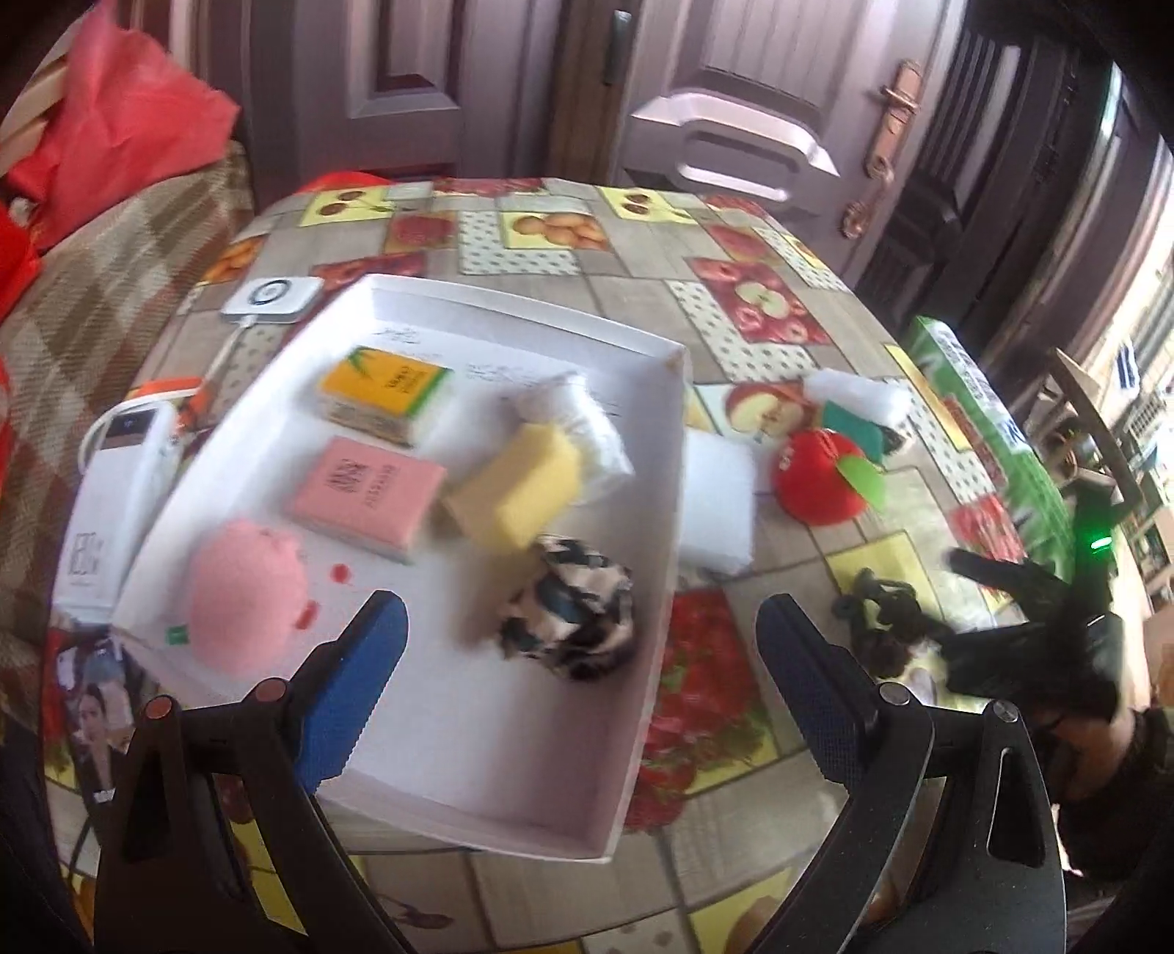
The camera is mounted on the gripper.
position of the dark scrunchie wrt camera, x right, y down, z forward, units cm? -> [18.0, 8.6, 21.8]
